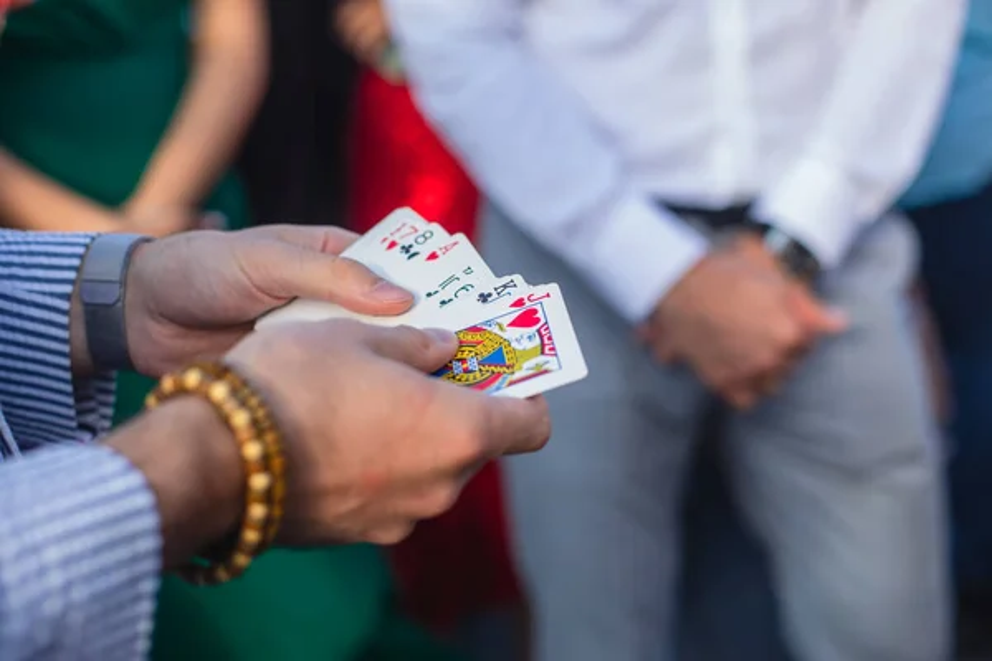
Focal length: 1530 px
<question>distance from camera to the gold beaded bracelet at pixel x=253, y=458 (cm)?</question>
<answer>49.7</answer>
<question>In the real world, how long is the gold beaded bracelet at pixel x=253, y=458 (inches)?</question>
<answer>2.6</answer>
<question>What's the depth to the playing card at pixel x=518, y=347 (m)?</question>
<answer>0.573</answer>
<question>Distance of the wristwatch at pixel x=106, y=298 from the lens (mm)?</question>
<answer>626</answer>
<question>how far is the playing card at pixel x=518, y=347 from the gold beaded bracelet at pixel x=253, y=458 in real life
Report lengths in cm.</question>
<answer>12.1</answer>
